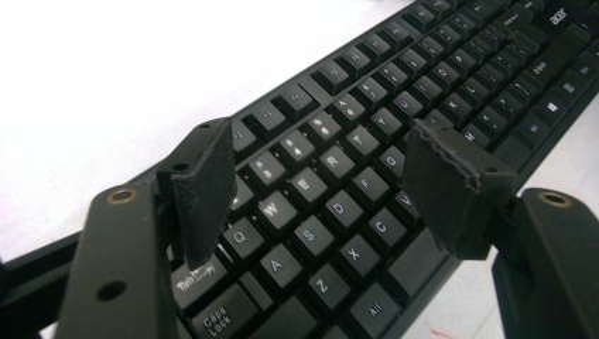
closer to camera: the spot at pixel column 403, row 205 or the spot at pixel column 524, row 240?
Comparing how far the spot at pixel column 403, row 205 and the spot at pixel column 524, row 240 are from the camera, the nearer is the spot at pixel column 524, row 240.
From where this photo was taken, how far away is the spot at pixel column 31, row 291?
The spot at pixel column 31, row 291 appears at a camera distance of 6 centimetres.
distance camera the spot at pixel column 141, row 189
The distance from the camera to the spot at pixel column 141, row 189 is 8 centimetres.
